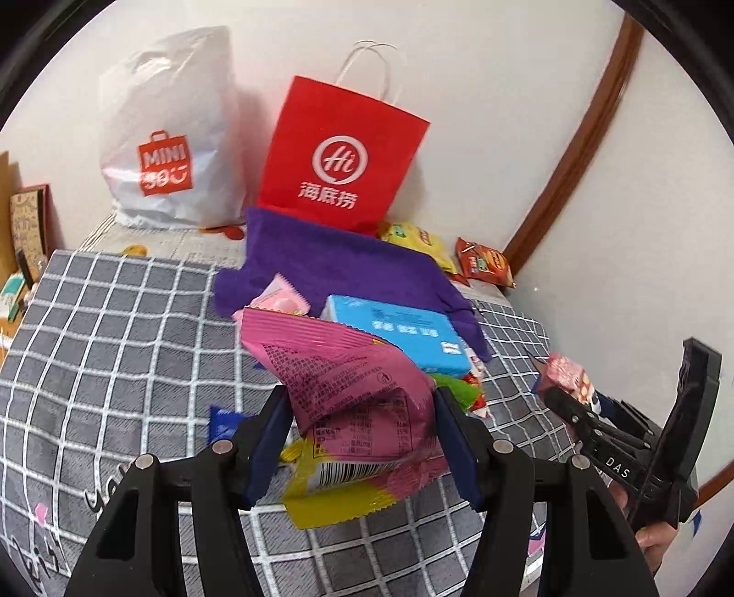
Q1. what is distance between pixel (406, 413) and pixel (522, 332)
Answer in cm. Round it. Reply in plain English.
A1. The actual distance between pixel (406, 413) and pixel (522, 332) is close to 54 centimetres.

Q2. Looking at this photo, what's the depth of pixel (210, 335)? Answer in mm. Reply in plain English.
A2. The camera sees pixel (210, 335) at a depth of 260 millimetres.

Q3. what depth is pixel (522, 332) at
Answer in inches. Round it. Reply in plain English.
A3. The z-distance from the camera to pixel (522, 332) is 21 inches.

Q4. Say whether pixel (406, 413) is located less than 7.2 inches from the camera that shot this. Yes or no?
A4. yes

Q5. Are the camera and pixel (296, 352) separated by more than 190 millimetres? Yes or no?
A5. no

